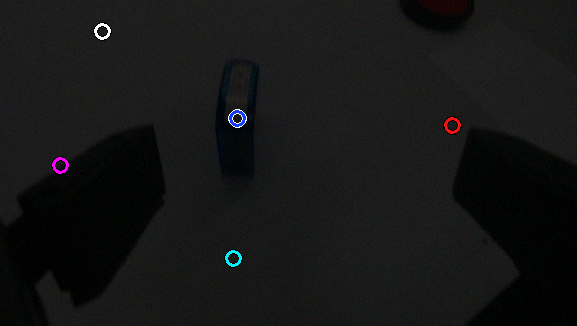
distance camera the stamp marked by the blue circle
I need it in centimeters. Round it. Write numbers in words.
fourteen centimetres
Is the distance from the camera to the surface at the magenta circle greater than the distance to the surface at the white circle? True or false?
false
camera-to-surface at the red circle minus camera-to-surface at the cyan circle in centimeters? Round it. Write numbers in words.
six centimetres
